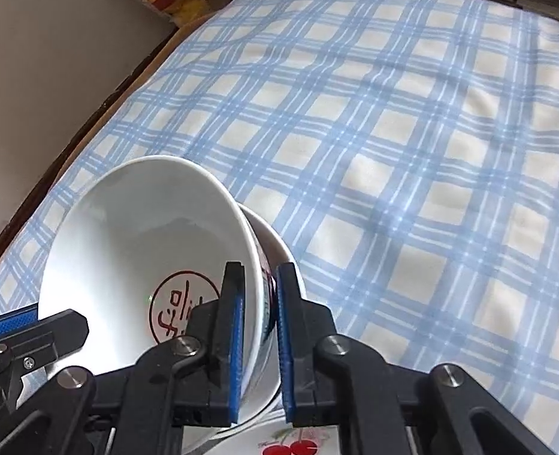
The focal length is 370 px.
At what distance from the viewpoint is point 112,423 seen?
0.070 meters

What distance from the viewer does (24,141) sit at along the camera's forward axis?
900 millimetres

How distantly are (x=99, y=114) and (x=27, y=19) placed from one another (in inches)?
15.95

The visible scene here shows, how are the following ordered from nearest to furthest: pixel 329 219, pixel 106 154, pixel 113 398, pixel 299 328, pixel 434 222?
1. pixel 113 398
2. pixel 299 328
3. pixel 434 222
4. pixel 329 219
5. pixel 106 154

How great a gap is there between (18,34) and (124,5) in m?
0.356

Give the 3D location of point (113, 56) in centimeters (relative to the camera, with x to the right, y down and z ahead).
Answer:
(-53.2, -53.7, 100.6)

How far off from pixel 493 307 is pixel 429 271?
4.5 cm

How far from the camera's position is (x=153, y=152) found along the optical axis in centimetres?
33.4

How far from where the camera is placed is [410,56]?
0.285 m

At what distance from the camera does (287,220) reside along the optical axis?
24.7 cm

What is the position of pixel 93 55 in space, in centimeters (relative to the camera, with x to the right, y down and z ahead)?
(-57.7, -52.0, 95.2)

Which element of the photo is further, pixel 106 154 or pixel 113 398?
pixel 106 154

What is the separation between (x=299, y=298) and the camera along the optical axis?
0.348 feet

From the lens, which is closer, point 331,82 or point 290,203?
point 290,203

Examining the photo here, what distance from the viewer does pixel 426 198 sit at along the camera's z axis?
8.83 inches

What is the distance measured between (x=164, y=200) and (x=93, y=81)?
1.094 metres

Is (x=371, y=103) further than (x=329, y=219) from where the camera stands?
Yes

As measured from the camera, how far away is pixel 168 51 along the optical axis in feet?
1.653

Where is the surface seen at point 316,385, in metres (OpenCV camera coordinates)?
(0.008, 0.035, 0.077)

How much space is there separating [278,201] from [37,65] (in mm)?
1006

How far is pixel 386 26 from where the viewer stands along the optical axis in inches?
12.40

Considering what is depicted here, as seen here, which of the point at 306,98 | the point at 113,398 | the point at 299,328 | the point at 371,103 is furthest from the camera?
the point at 306,98

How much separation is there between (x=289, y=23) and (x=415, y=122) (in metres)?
0.197
